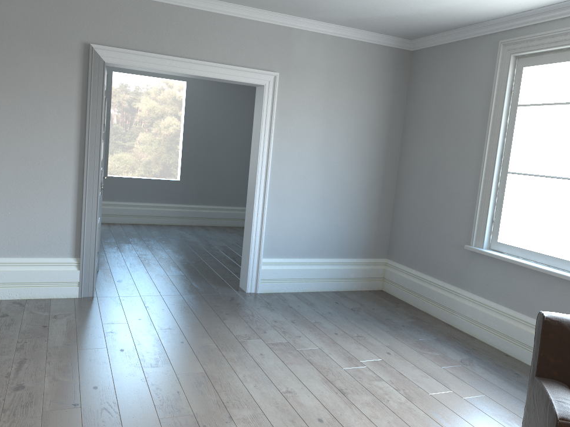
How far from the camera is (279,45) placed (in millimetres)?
5012

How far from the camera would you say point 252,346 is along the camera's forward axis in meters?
3.86

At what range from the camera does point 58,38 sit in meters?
4.27

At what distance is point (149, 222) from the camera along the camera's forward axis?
8.74m

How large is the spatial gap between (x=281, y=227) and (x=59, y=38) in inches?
104

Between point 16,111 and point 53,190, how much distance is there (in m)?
0.70

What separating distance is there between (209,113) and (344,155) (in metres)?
4.08

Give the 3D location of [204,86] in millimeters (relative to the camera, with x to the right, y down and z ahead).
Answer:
(-1369, -2153, 8793)

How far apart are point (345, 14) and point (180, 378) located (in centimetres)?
342

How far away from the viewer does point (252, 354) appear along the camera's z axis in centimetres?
372

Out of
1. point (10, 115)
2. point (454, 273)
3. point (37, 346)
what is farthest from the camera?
point (454, 273)

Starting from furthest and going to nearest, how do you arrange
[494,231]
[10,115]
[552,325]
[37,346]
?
[494,231]
[10,115]
[37,346]
[552,325]

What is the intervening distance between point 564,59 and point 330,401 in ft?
10.0

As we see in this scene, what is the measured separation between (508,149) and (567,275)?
3.93 ft

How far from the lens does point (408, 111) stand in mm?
5613

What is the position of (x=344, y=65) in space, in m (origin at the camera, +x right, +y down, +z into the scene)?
(0.61, -1.52, 5.31)

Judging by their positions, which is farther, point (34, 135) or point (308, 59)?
point (308, 59)

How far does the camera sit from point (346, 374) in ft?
11.6

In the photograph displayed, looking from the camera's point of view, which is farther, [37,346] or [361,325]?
[361,325]

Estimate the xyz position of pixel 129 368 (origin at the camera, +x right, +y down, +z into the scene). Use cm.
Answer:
(-100, 99, 332)

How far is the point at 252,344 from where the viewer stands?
3.90 meters

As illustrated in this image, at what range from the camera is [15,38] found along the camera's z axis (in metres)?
4.15
